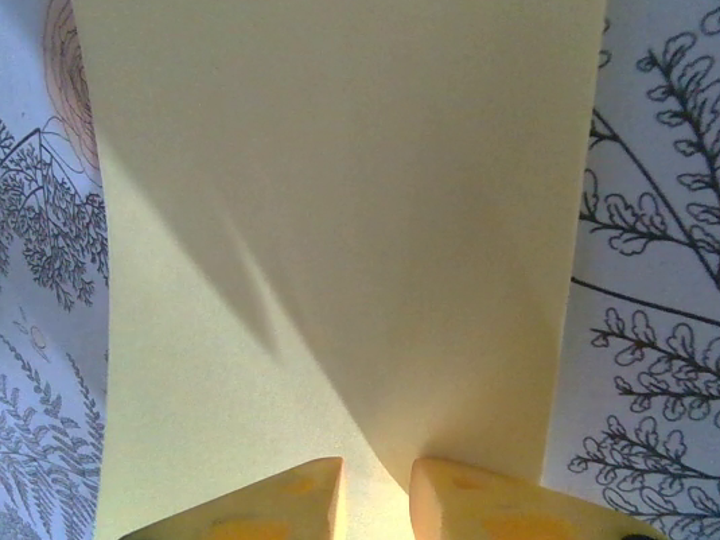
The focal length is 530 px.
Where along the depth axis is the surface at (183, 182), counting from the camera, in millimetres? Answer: ~101 mm
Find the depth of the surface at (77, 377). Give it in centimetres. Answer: ~15.5 cm
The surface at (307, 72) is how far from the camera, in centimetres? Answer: ~7.7 cm
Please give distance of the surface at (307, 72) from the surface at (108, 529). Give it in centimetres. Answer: ~17.0 cm
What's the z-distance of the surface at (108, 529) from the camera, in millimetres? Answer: ~176 mm
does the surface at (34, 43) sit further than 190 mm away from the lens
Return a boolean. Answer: false
